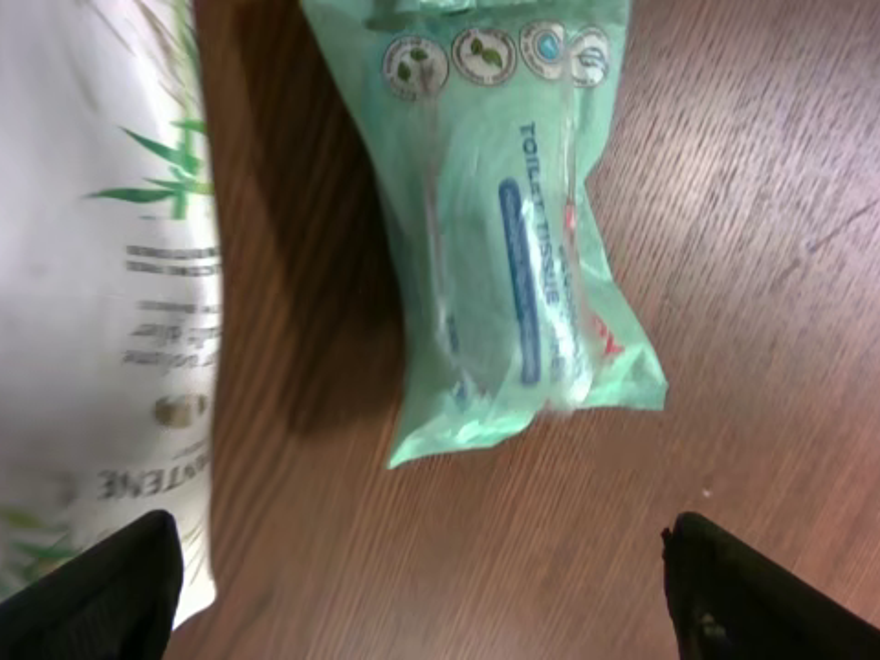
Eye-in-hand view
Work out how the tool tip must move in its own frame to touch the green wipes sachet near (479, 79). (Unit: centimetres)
1.3 to the right, 6.7 up and 5.9 forward
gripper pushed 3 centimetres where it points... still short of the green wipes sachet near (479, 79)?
Yes.
